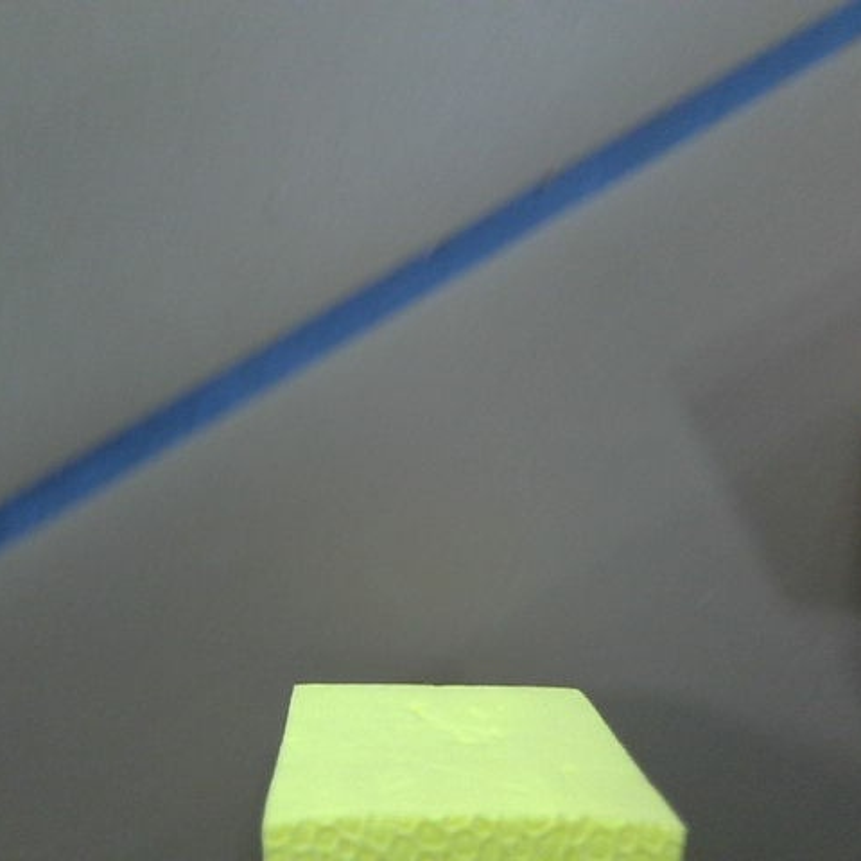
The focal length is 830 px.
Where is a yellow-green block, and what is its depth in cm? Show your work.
Pixel: (526, 790)
Edge pixels: (275, 773), (641, 773)
Size in the image = 641 - 275 = 366 px
Real size ≈ 5.9 cm
Distance from the camera = focal length · real size / size in the image = 830 · 5.9 / 366 = 13.4 cm
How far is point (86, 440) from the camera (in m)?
0.204
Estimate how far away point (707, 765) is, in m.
0.202
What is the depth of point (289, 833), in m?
0.115
